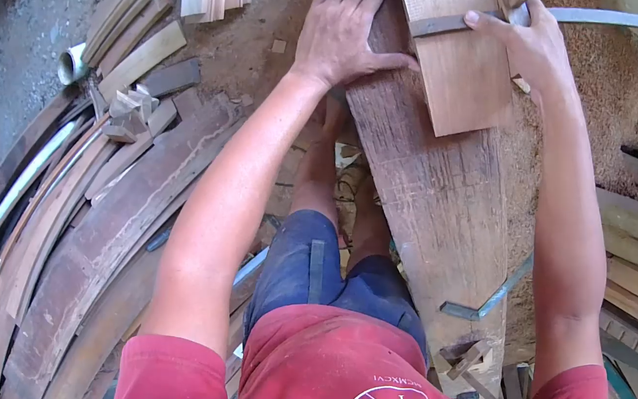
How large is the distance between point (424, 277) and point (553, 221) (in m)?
0.321

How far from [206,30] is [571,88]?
1.170m

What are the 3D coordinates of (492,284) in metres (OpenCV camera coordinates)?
(0.342, 0.172, 0.519)

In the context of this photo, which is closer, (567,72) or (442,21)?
(567,72)

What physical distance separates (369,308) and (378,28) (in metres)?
0.475

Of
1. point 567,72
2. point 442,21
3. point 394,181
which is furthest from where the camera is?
point 394,181

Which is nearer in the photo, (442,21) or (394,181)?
(442,21)

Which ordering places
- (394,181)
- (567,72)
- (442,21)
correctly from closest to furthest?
(567,72)
(442,21)
(394,181)

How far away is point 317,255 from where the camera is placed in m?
0.562

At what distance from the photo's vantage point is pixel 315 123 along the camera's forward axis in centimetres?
116.6

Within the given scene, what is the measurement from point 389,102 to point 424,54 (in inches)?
3.57

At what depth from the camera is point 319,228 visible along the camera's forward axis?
2.033ft

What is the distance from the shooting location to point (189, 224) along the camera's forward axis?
0.265 metres

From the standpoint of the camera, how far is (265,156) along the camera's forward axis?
31.0cm

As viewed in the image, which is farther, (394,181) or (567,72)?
(394,181)

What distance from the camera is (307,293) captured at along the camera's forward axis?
1.707 ft

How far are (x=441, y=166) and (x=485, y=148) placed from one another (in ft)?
0.238

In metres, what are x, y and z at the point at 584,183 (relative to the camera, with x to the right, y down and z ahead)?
(0.251, -0.021, 0.209)

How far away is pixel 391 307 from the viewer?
0.573 metres

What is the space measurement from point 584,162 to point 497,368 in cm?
76.7

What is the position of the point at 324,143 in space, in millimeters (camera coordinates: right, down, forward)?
(15, -169, 911)

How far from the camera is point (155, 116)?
1140 mm

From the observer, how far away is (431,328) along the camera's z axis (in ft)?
1.974
